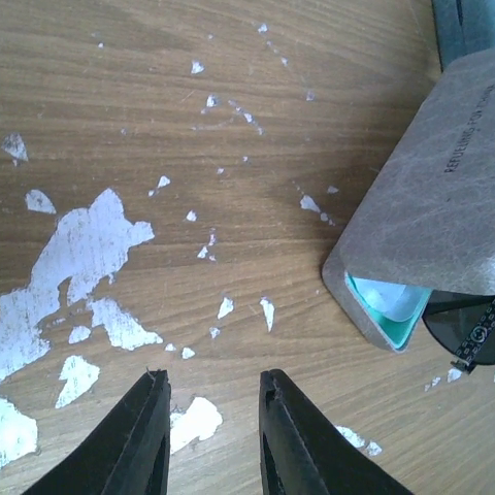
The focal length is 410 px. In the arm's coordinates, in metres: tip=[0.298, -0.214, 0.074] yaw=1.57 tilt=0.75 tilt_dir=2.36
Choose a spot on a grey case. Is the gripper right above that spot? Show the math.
Grey case: pixel (443, 221)
Spot straight below the gripper: (120, 354)
Error right in the picture ≈ 0.105 m
Error up in the picture ≈ 0.048 m
Picture right, in the arm's axes = (cos(yaw), sin(yaw)) = (cos(1.57), sin(1.57)) = (0.001, 1.000)
Picture up, in the arm's axes = (-sin(yaw), cos(yaw)) = (-1.000, 0.001)
Move = error right × picture right + error up × picture up = 0.105 × (0.001, 1.000) + 0.048 × (-1.000, 0.001) = (-0.048, 0.105) m
Target = tip + move = (0.298, -0.214) + (-0.048, 0.105) = (0.250, -0.109) m
Length of the move = √((-0.048)² + 0.105²) = 0.115 m
Lined up (within 0.02 m)? 0.115 ≥ 0.02, so no
